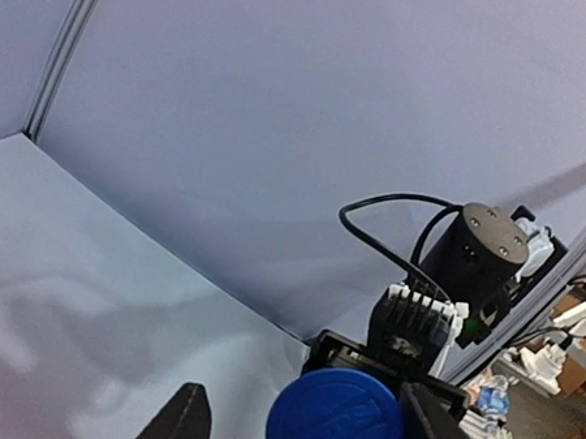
What's the distance to the blue cap at <332, 433> from the camera position? Give it in centimetres.
Answer: 8.7 centimeters
How far is the spot at pixel <34, 206> away from the blue cap at <332, 433>? Give it in centimetres.
Answer: 71.6 centimeters
Give me the range from the camera to the spot at pixel <141, 271>. Give it in centimetres.
Answer: 70.5 centimeters
Where along the depth axis is the spot at pixel <192, 352>, counting from the camera? Give it in centimetres.
Answer: 63.9 centimeters
Depth to the spot at pixel <209, 59>, please. Give it in centimetres.
Answer: 70.6 centimeters
I'm wondering how far the spot at pixel <100, 173> is from the spot at pixel <229, 220>. Give it in centimetres.
Answer: 27.9 centimeters
At what distance from the camera does the spot at pixel <229, 220> appear? Give it in centimetres.
Answer: 80.4 centimeters
Is it the spot at pixel <34, 206> or the spot at pixel <100, 173> that's farther from the camera?
Answer: The spot at pixel <100, 173>
